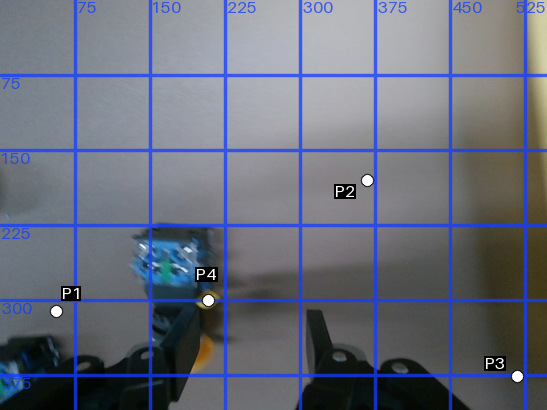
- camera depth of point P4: 174 millimetres
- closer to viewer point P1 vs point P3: point P3
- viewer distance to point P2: 172 millimetres
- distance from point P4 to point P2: 105 millimetres
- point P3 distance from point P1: 289 millimetres
